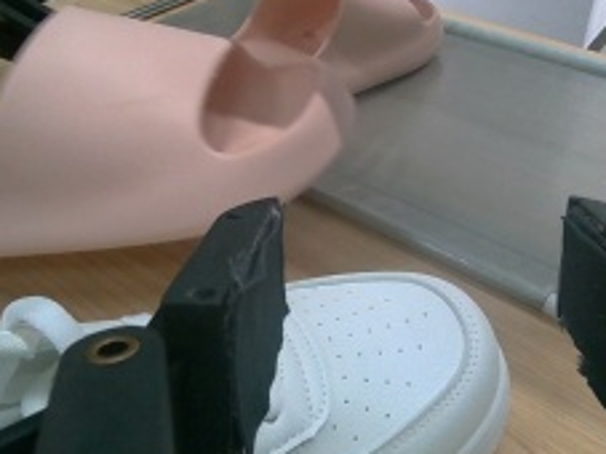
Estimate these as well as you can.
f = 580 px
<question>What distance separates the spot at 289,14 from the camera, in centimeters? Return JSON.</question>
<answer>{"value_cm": 42.5}</answer>
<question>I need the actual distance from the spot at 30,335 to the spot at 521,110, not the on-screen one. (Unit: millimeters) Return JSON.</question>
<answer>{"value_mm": 346}</answer>
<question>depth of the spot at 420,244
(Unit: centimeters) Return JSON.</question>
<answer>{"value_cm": 30.7}</answer>
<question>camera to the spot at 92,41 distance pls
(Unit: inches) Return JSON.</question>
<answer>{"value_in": 9.6}</answer>
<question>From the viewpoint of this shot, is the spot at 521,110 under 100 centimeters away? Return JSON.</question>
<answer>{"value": true}</answer>
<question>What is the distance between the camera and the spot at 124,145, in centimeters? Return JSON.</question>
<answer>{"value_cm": 23.9}</answer>
